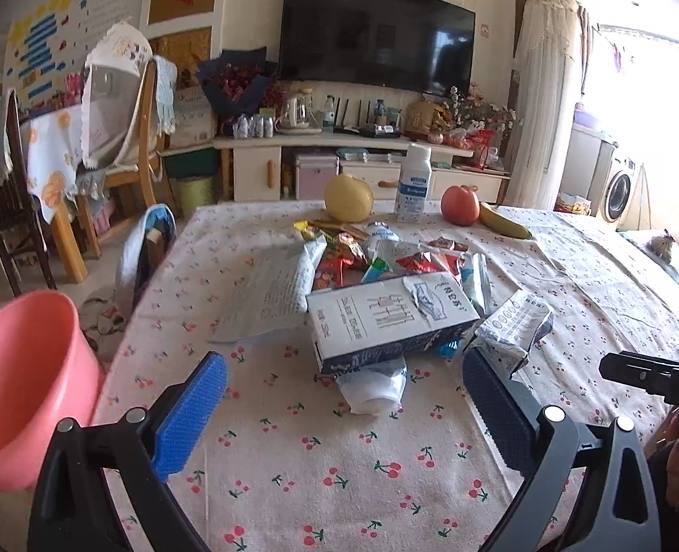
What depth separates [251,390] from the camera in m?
0.213

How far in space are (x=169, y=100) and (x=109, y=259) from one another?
32.66 inches

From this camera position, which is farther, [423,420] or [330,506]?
[423,420]

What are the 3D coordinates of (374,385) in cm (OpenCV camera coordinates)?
(2.5, 7.9, 20.1)

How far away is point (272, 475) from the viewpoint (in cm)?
15.7

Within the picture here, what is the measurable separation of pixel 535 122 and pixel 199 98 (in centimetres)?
202.8

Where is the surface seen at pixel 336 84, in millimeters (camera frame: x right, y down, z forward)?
(-21, -1115, 1451)

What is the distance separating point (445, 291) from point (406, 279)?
0.118ft

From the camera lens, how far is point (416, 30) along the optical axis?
1.258 m

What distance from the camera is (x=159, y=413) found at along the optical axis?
0.068 meters

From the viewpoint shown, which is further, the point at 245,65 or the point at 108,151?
the point at 245,65

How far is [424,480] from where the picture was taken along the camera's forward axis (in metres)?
0.157

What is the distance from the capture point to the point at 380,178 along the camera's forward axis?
1.511m

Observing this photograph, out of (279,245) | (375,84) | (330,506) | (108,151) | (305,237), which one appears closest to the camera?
(330,506)

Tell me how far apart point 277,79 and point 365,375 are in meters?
1.652

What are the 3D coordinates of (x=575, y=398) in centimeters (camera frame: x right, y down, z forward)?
(23.2, 12.3, 20.0)

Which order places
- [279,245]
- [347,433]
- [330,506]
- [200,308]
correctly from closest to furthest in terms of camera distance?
[330,506] → [347,433] → [200,308] → [279,245]

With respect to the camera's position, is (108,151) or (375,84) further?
(375,84)

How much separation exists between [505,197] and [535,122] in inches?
23.03

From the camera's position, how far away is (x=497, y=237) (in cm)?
47.9

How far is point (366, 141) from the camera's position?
1.420 m

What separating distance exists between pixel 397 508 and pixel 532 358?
20.8cm

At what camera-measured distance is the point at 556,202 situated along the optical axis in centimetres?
183.7
